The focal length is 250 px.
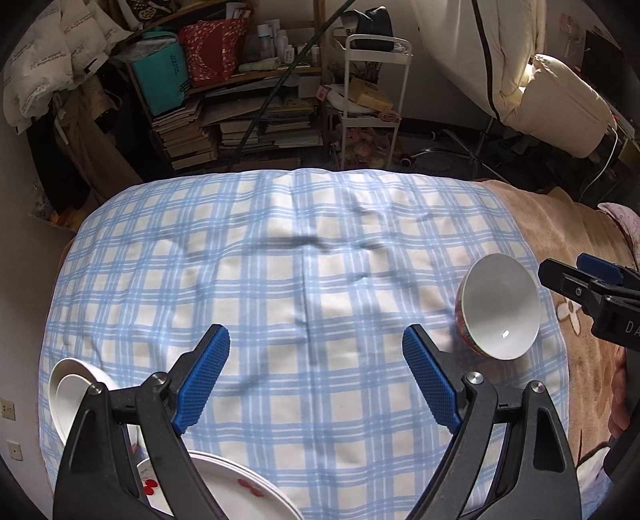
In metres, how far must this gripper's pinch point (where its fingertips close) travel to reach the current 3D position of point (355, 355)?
0.113

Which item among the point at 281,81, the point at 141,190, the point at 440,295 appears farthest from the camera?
the point at 281,81

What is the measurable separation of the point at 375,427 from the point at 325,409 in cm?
5.1

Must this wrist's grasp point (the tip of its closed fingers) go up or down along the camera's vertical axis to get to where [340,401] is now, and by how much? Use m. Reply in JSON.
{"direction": "down", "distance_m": 0.096}

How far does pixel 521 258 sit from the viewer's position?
26.5 centimetres

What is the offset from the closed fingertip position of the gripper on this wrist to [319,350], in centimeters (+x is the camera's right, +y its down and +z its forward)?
(0.3, 5.2, 9.6)

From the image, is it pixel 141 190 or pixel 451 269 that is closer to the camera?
pixel 451 269

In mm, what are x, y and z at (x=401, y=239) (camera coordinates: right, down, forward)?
(104, -25, 289)

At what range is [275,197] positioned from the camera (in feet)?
1.061

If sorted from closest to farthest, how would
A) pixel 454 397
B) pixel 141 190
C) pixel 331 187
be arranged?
1. pixel 454 397
2. pixel 331 187
3. pixel 141 190

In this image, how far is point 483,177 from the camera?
2.701 feet

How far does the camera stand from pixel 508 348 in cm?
18.4

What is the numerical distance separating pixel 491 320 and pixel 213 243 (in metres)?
0.349

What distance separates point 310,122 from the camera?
867mm

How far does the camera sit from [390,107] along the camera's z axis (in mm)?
633

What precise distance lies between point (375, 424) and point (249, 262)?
21.5cm

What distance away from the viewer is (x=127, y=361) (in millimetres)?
208

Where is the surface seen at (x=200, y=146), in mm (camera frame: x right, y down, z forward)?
(-461, -455, 830)

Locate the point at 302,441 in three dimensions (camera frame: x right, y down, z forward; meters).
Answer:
(-0.013, 0.168, 0.185)

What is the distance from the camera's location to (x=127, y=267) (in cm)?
27.9

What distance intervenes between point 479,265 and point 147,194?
513mm

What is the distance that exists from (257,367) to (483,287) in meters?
0.249

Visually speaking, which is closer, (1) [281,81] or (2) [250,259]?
(2) [250,259]

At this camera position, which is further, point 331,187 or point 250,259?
point 331,187

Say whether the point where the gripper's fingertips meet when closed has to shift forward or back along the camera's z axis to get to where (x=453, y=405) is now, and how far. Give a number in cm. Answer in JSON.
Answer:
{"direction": "back", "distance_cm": 7.2}

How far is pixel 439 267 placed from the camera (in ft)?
0.888

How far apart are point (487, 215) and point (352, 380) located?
0.307m
